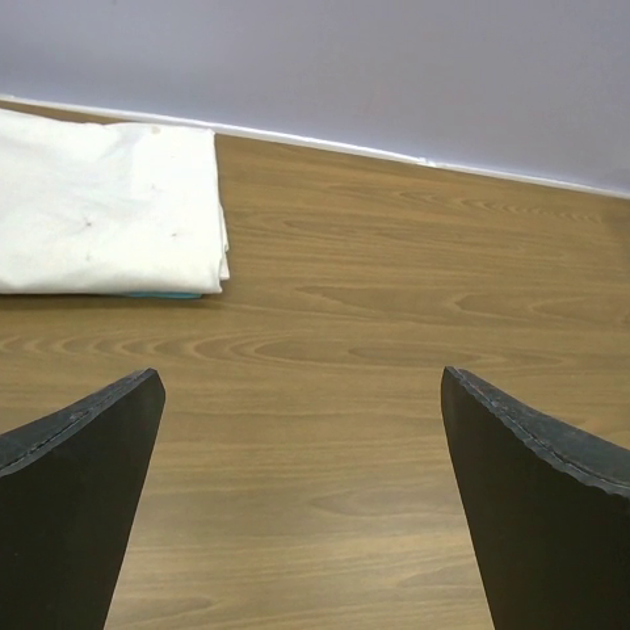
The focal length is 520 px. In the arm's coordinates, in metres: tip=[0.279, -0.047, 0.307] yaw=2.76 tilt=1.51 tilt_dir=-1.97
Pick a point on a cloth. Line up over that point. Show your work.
Cloth: at (19, 202)
Going straight down, the gripper lands at: (214, 565)
Gap right in the image ≈ -0.215 m
Gap up in the image ≈ 0.284 m
Image right, in the arm's axes = (cos(yaw), sin(yaw)) = (cos(2.76), sin(2.76)) = (-0.928, 0.372)
Image up, in the arm's axes = (-sin(yaw), cos(yaw)) = (-0.372, -0.928)
Move = gap right × image right + gap up × image up = -0.215 × (-0.928, 0.372) + 0.284 × (-0.372, -0.928) = (0.094, -0.344) m
Goal = tip + move = (0.279, -0.047) + (0.094, -0.344) = (0.373, -0.391) m
Distance to move = √(0.094² + (-0.344)²) = 0.357 m
Lined up before moving (within 0.02 m)? 0.357 ≥ 0.02, so no
